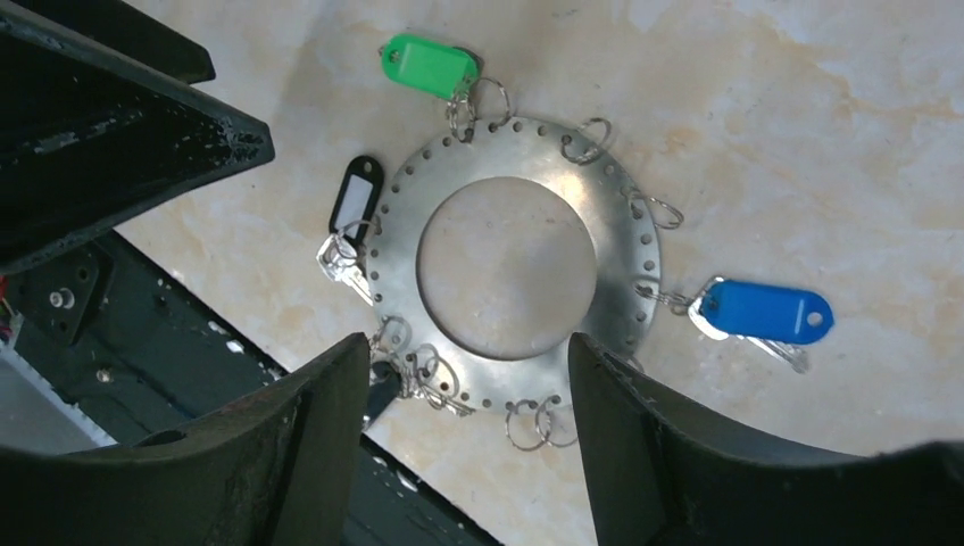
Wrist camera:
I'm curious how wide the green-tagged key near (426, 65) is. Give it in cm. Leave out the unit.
2.2

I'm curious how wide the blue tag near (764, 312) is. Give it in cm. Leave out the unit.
2.1

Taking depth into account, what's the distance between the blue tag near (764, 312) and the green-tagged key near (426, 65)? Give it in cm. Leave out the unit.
18.1

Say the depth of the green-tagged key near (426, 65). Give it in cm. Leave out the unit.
22.5

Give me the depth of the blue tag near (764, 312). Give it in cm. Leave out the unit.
19.9

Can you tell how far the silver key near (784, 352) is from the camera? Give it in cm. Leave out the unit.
20.3

